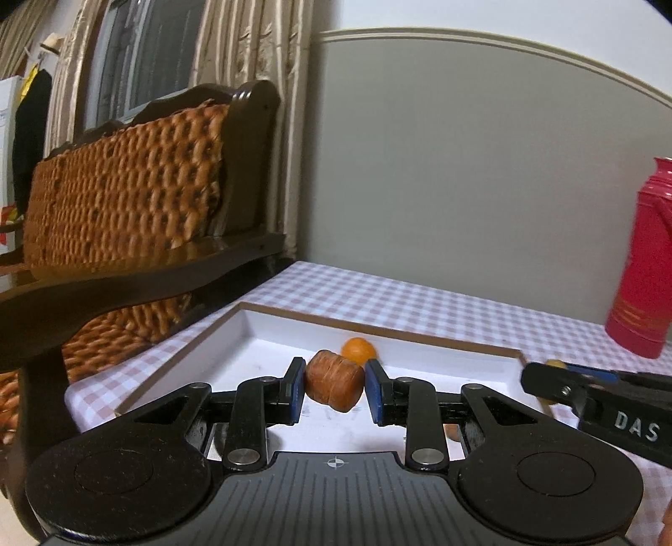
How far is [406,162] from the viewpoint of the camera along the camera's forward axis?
1.931ft

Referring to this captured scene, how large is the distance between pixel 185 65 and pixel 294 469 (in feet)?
4.139

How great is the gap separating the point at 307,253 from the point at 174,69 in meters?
0.926

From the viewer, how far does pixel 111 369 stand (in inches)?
10.66

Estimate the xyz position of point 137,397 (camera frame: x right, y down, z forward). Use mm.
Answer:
(-150, 82, 194)

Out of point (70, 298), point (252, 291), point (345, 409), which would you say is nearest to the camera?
point (345, 409)

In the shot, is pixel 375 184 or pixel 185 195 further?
pixel 375 184

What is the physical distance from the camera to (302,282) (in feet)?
1.869

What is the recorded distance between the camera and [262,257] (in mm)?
585

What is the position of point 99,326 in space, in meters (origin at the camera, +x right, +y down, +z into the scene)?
(-0.578, 0.093, 0.607)

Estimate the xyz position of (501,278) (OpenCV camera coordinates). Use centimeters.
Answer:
(33.8, -2.2, 57.7)

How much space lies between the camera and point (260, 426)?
2.94 inches

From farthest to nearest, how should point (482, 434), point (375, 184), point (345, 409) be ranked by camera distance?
point (375, 184) → point (345, 409) → point (482, 434)

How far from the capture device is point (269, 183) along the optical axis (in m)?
0.644

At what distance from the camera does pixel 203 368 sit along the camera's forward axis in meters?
0.282

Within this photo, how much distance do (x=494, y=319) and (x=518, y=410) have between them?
46.2cm

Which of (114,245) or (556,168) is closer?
(556,168)

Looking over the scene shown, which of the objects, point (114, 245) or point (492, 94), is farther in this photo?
point (114, 245)

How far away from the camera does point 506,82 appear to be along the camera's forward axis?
45.4cm

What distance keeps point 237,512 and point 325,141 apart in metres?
0.700

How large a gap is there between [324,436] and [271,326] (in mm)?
157

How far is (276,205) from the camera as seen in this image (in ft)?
2.193

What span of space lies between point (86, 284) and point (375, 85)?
0.626 metres
